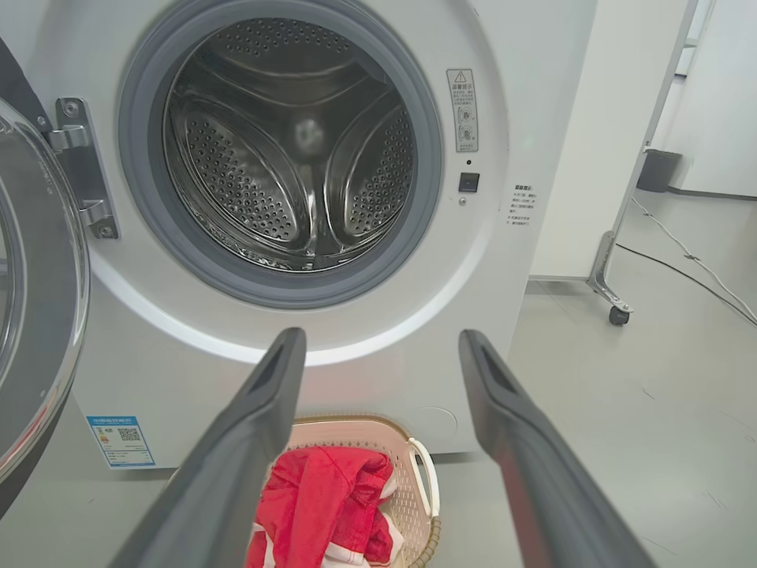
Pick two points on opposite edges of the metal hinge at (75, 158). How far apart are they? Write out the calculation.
Real size ≈ 13.8 cm
Edges: (60, 98), (96, 237)
Size in the image = √((96 − 60)² + (237 − 98)²) = 144 px
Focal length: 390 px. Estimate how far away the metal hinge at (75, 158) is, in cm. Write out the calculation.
Distance = focal length × real size ÷ size in the image = 390 × 13.8 ÷ 144 = 37.4 cm
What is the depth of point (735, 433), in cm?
84.4
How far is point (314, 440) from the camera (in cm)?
54.9
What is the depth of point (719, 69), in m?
2.512
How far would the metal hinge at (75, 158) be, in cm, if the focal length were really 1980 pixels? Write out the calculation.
Distance = focal length × real size ÷ size in the image = 1980 × 13.8 ÷ 144 = 189.8 cm
